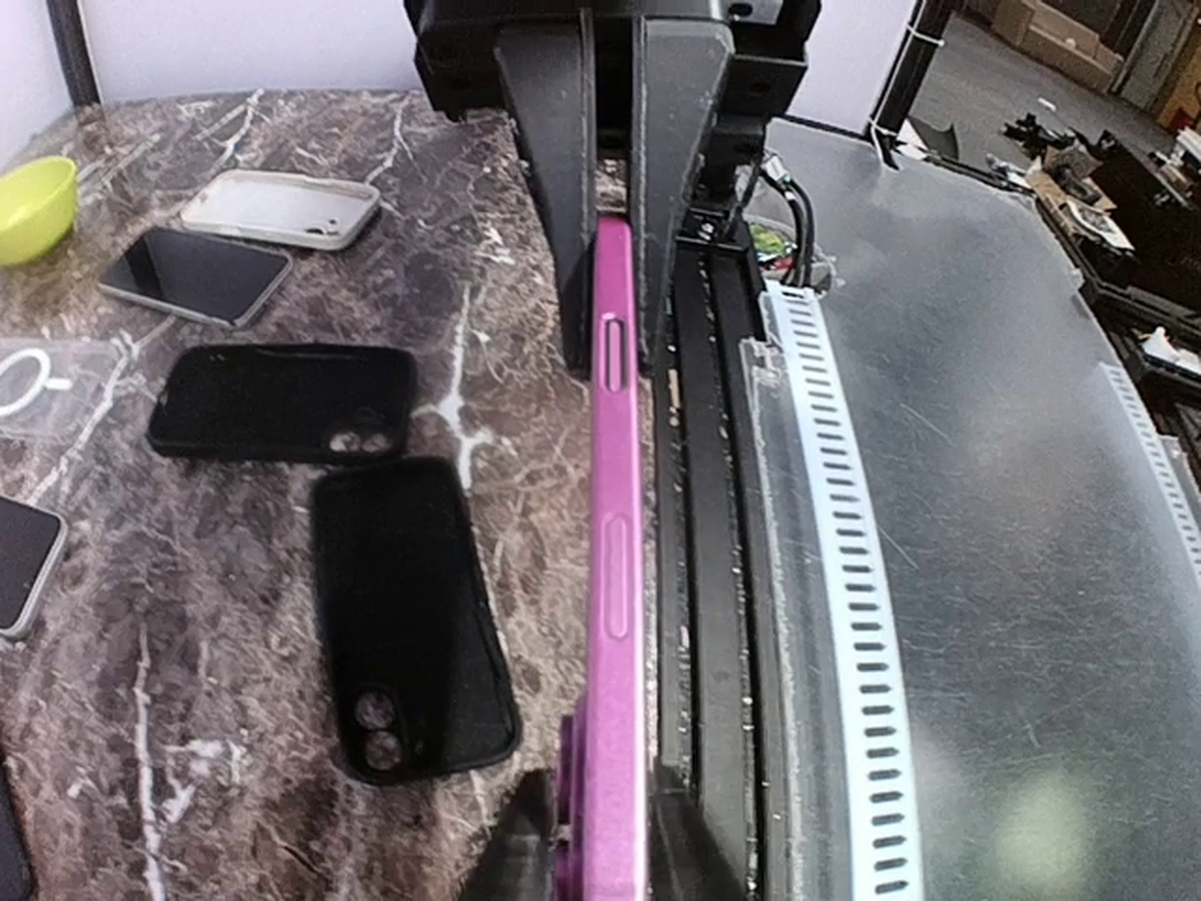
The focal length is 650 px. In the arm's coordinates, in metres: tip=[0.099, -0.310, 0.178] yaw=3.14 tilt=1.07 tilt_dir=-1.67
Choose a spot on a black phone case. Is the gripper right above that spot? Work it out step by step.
Black phone case: at (410, 639)
Going straight down, the gripper lands at: (600, 794)
Offset right in the image ≈ -0.055 m
Offset up in the image ≈ 0.083 m
Image right, in the arm's axes = (cos(yaw), sin(yaw)) = (cos(3.14), sin(3.14)) = (-1.000, 0.002)
Image up, in the arm's axes = (-sin(yaw), cos(yaw)) = (-0.002, -1.000)
Move = offset right × image right + offset up × image up = -0.055 × (-1.000, 0.002) + 0.083 × (-0.002, -1.000) = (0.055, -0.083) m
Target = tip + move = (0.099, -0.310) + (0.055, -0.083) = (0.154, -0.393) m
Length of the move = √(0.055² + (-0.083)²) = 0.100 m
Lined up (within 0.02 m)? 0.100 ≥ 0.02, so no
